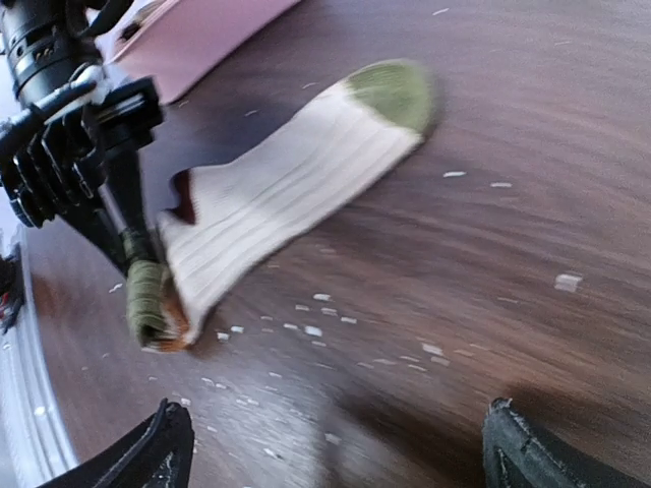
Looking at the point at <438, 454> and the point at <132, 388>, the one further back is the point at <132, 388>.
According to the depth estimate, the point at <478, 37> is 180 mm from the camera.
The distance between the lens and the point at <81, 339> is 220 mm.
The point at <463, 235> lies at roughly 131 mm from the camera.
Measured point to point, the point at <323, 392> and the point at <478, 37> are 220 mm apart.
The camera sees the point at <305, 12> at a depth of 303 mm.
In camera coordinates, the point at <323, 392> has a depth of 126 mm.
